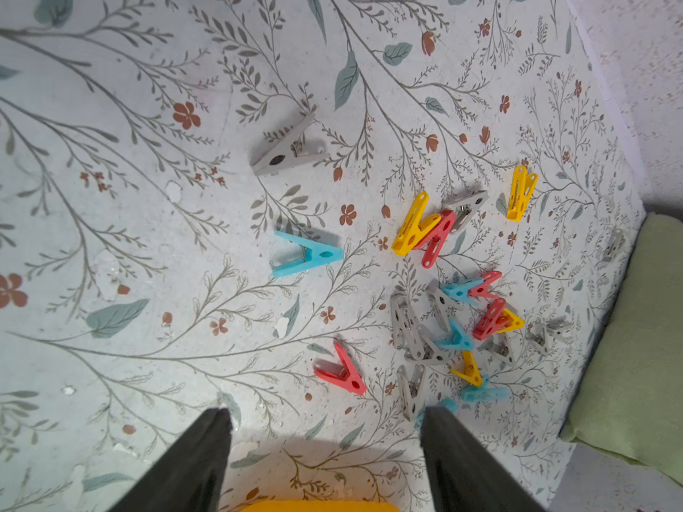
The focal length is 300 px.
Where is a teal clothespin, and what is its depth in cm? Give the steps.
Position in the image: (474, 394)
Edges: (460, 392), (505, 387)
Apparent span = √((505 - 460)² + (392 - 387)²) = 45 px
True span ≈ 5.8 cm
Depth = focal length · true span / apparent span = 300 · 5.8 / 45 = 38.7 cm
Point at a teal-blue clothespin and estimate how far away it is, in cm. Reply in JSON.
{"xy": [320, 254], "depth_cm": 22.5}
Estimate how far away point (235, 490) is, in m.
0.235
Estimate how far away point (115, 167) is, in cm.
15.9
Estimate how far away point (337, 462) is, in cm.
28.5
